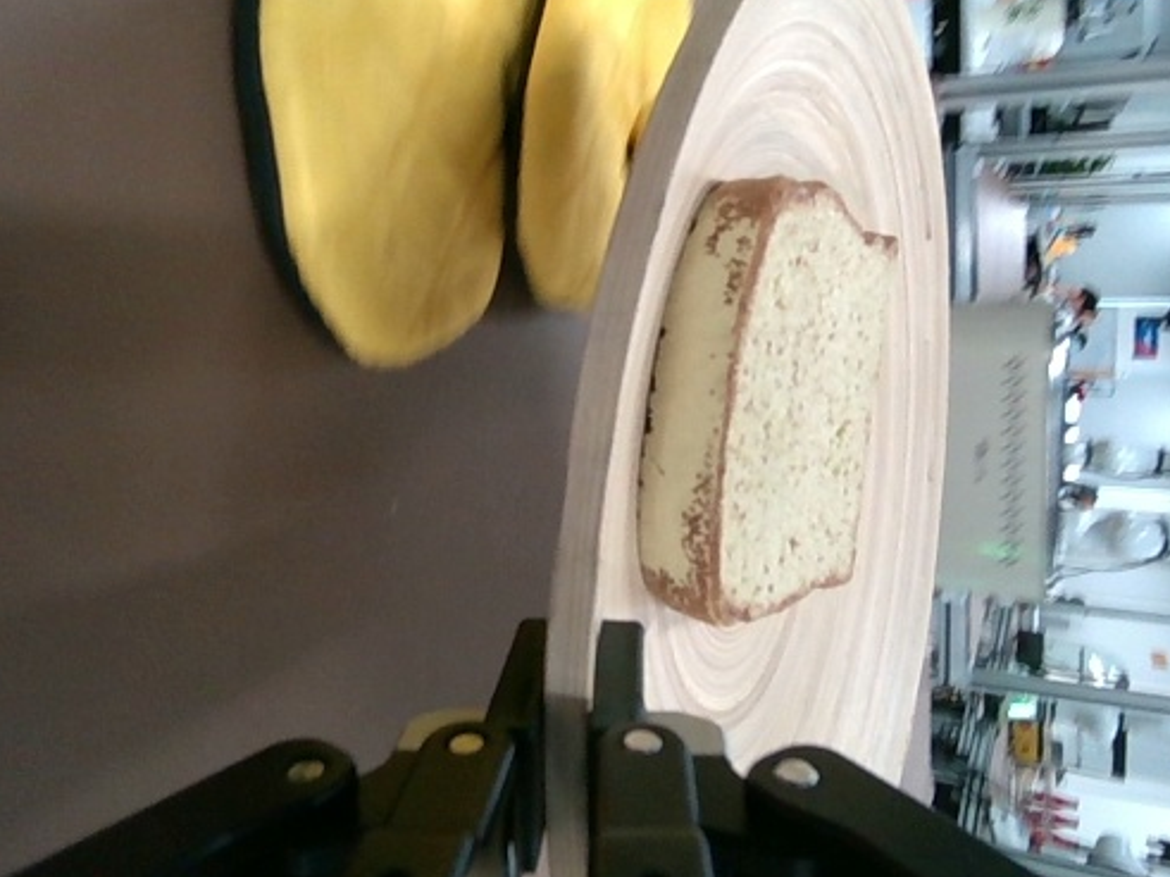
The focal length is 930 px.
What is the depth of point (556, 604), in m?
0.140
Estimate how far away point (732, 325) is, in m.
0.198
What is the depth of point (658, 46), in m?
0.377
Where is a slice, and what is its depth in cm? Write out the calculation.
Pixel: (756, 434)
Endpoints: (732, 621), (793, 181)
Apparent size = √((793 - 732)² + (621 - 181)²) = 444 px
True size ≈ 10.0 cm
Distance = focal length · true size / apparent size = 930 · 10.0 / 444 = 20.9 cm
